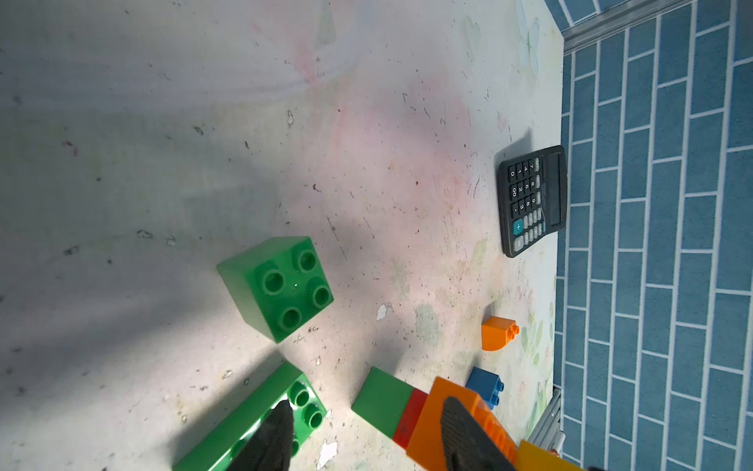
Query: Please give the horizontal and the vertical move that line up the jaws with the green square plastic brick near 273,277.
Result: left 37 mm; up 33 mm
Query: What planar nudge makes the fingers point straight at the black calculator near 532,177?
Result: right 223 mm; up 12 mm
Query: my fingertips and the orange oblong plastic brick near 500,329: how far apart?
Result: 264 mm
